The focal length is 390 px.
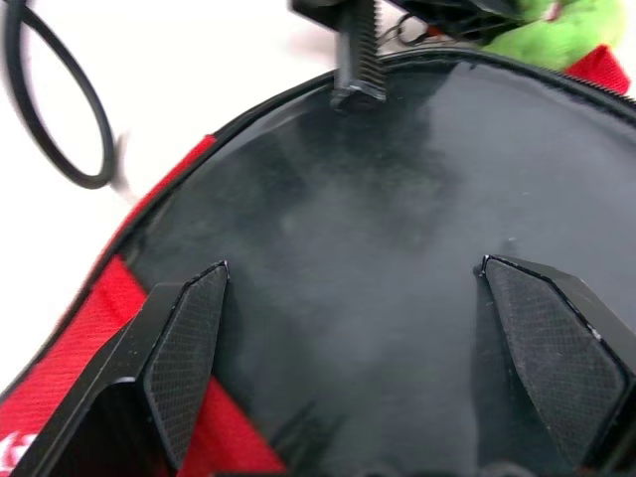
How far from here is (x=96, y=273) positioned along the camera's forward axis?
11.6 centimetres

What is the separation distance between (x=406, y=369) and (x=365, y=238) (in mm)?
37

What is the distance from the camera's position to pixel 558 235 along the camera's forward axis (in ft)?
0.355

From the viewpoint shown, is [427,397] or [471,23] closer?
[427,397]

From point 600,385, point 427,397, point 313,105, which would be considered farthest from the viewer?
point 313,105

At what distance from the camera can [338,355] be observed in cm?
9.6

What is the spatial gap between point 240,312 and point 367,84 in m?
0.085

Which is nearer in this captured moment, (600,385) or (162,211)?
(600,385)

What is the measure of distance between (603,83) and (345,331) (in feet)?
0.413

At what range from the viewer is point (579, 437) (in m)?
0.067

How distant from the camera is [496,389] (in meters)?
0.089

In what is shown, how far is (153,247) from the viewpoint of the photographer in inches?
4.32

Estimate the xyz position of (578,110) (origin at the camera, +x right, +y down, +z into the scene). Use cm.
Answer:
(8.5, -4.1, 12.4)

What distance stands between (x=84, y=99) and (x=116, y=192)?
55 millimetres

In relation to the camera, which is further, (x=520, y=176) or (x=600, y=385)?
(x=520, y=176)

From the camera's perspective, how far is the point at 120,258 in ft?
0.363

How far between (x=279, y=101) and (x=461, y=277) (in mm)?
84

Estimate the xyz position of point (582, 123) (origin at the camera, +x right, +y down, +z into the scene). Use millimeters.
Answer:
(85, -36, 122)

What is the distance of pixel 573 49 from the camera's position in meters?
0.145

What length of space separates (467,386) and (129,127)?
0.150 meters

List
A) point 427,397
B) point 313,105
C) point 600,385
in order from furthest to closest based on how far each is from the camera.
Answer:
point 313,105 → point 427,397 → point 600,385

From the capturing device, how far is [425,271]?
0.106 metres

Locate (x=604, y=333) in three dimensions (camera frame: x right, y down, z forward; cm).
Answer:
(4.7, 1.5, 6.3)
